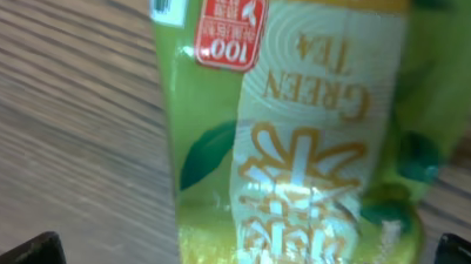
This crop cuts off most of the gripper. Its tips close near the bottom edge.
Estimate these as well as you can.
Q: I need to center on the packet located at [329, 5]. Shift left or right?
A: It's right for the packet located at [329, 5].
